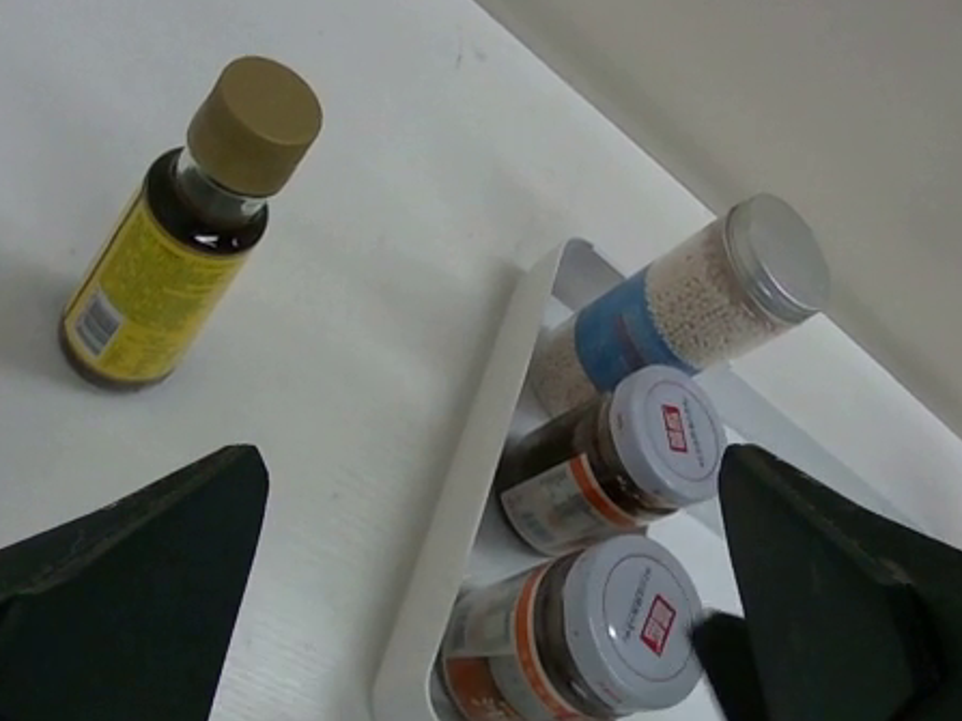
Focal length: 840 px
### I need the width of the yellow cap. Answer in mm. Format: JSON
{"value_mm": 27}

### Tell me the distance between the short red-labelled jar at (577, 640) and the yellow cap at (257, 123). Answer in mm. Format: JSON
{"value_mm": 190}

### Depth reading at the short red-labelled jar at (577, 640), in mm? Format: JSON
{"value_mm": 284}

